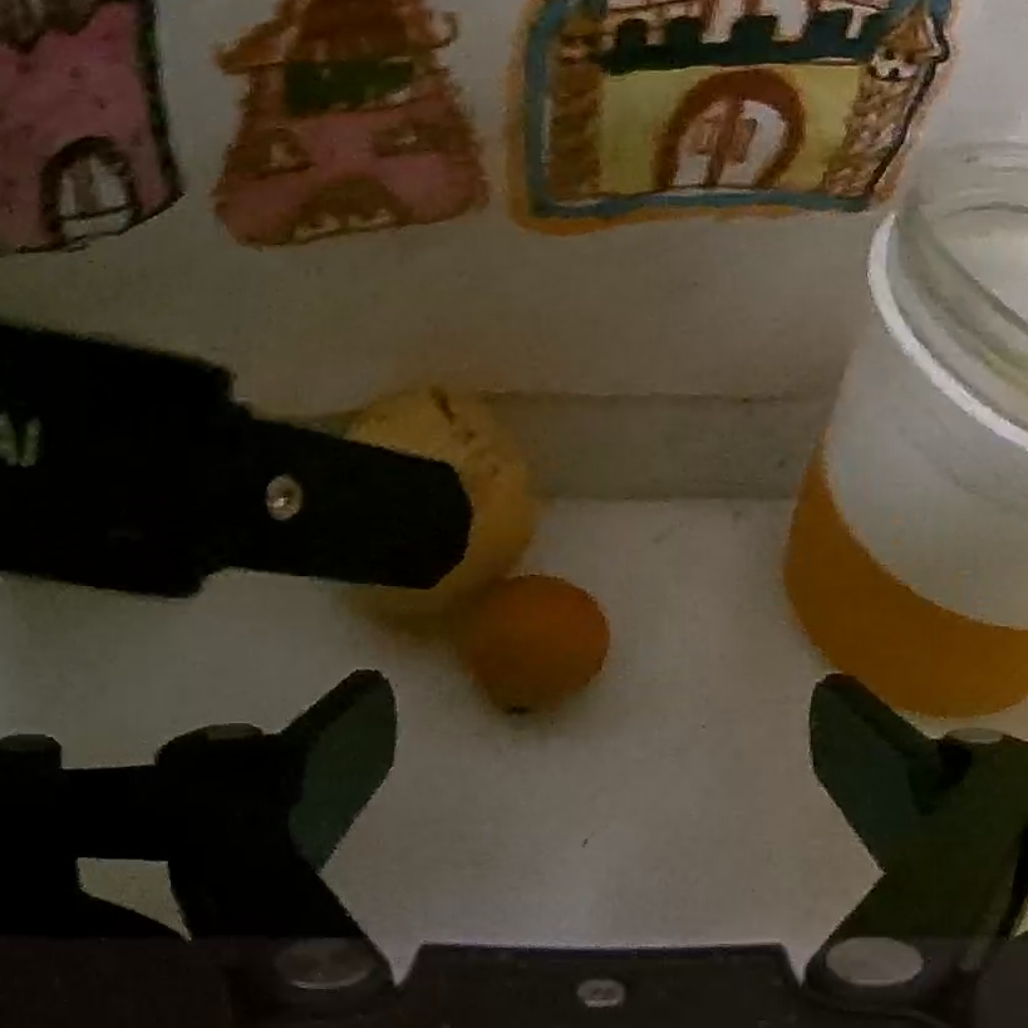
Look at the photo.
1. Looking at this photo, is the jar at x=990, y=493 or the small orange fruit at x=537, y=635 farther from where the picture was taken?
small orange fruit
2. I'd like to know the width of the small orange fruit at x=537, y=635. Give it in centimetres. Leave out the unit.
3.0
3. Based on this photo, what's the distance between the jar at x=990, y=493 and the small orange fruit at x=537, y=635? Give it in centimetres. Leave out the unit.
9.2
